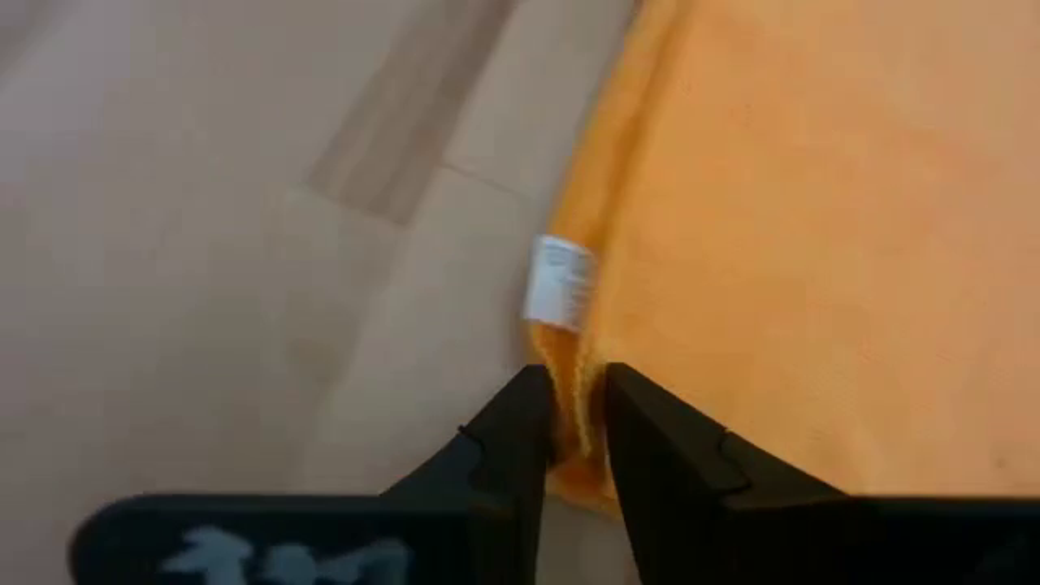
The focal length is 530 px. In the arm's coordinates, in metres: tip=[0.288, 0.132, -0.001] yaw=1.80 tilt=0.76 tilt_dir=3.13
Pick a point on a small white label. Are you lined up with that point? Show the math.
Small white label: at (559, 285)
Spot straight below the gripper: (572, 384)
Offset right in the image: about -0.001 m
Offset up in the image: about 0.024 m
Image right, in the arm's axes = (cos(yaw), sin(yaw)) = (cos(1.80), sin(1.80)) = (-0.227, 0.974)
Image up, in the arm's axes = (-sin(yaw), cos(yaw)) = (-0.974, -0.227)
Move = offset right * image right + offset up * image up = -0.001 * (-0.227, 0.974) + 0.024 * (-0.974, -0.227) = (-0.023, -0.006) m
Target = tip + move = (0.288, 0.132) + (-0.023, -0.006) = (0.265, 0.126) m
Distance to move = sqrt((-0.023)^2 + (-0.006)^2) = 0.024 m
Lined up (within 0.02 m)? 0.024 >= 0.02, so no
